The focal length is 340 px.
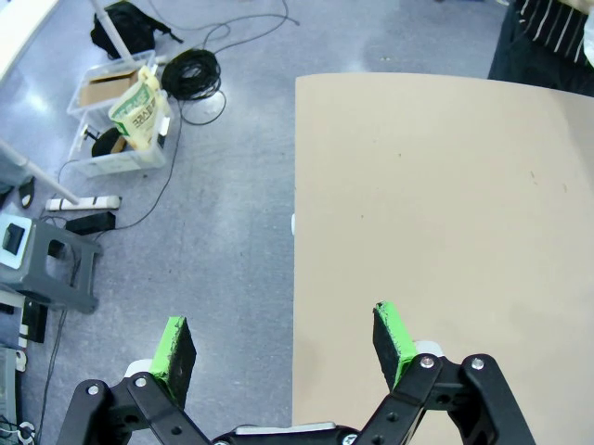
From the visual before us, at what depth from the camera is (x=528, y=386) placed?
11.34 inches

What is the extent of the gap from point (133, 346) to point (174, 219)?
61.0 centimetres

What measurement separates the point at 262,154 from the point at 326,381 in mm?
1325

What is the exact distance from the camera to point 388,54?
169.4 centimetres

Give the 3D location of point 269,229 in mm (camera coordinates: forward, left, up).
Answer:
(1403, 112, -9)

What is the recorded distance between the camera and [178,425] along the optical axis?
0.072 metres

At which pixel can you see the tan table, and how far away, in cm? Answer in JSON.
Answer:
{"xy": [445, 185], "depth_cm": 38.2}

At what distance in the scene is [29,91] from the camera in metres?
2.124

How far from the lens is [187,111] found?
170.1 cm

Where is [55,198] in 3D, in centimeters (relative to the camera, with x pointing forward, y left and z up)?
(164.1, 143.8, 16.9)

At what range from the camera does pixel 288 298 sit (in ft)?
4.249

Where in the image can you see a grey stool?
(51, 264)

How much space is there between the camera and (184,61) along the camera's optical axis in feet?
6.016

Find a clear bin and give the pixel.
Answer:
[112,130]

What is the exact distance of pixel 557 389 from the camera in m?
0.278

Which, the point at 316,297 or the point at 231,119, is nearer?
the point at 316,297

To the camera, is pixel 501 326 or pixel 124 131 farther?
pixel 124 131

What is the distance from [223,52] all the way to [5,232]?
1573 millimetres

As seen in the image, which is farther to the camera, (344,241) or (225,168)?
(225,168)

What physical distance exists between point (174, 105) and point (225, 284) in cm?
108.0
